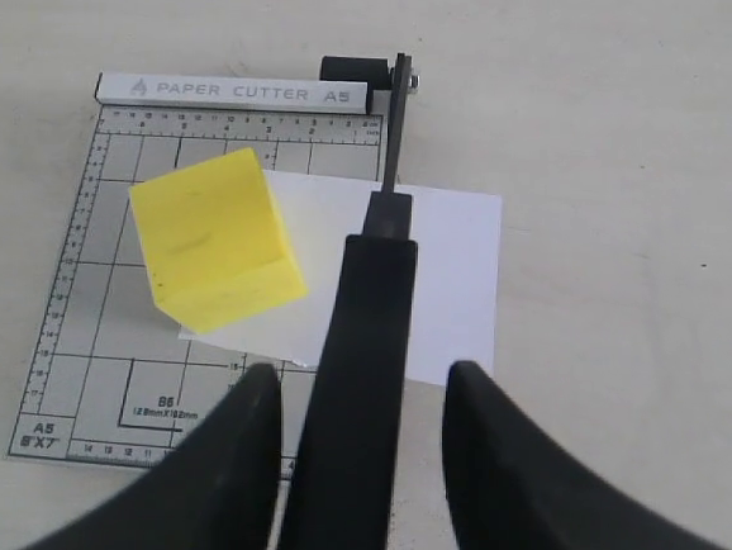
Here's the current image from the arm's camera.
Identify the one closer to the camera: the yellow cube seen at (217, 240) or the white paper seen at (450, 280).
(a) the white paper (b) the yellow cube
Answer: (b)
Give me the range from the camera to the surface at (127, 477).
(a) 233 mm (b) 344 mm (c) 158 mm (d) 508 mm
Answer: (b)
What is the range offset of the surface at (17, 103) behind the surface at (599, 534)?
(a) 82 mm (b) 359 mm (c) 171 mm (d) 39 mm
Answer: (b)
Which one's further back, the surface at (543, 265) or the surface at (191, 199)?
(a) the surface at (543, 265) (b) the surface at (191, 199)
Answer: (a)
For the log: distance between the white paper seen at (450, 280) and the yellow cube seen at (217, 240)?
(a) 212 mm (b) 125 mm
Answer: (b)
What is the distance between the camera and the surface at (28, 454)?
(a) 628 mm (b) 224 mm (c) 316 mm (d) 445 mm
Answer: (c)
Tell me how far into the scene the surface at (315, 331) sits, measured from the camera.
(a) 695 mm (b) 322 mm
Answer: (b)
